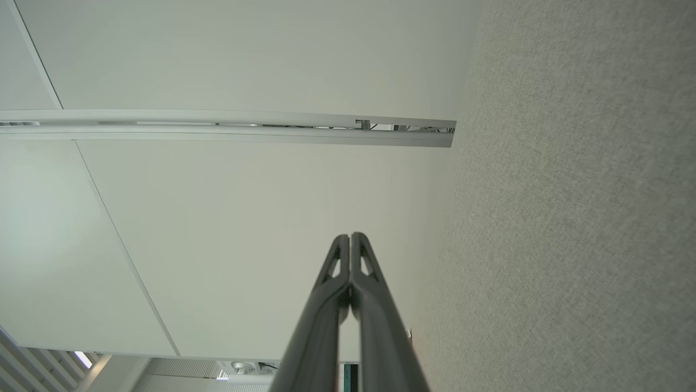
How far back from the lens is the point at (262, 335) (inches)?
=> Approximately 37.0 in.
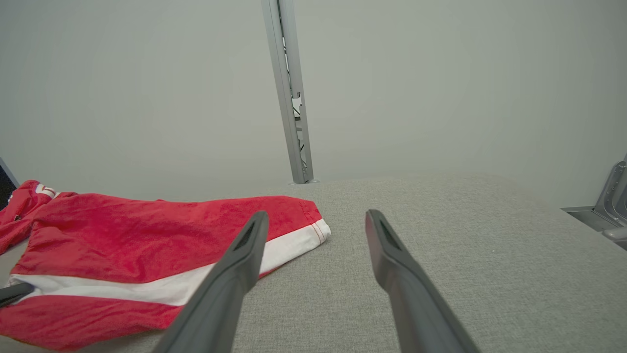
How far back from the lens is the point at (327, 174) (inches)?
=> Approximately 29.3 in.
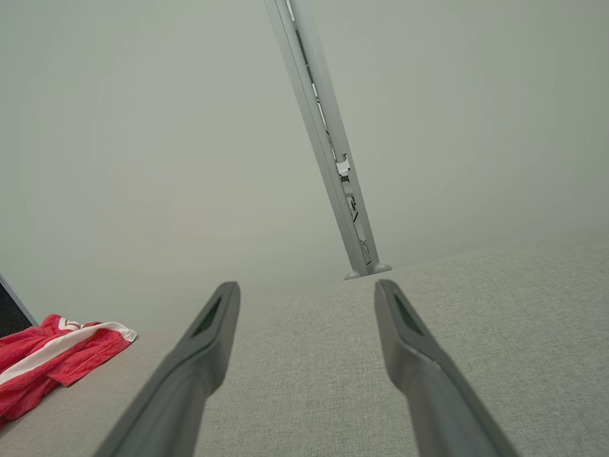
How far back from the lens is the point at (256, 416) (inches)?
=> Approximately 11.1 in.
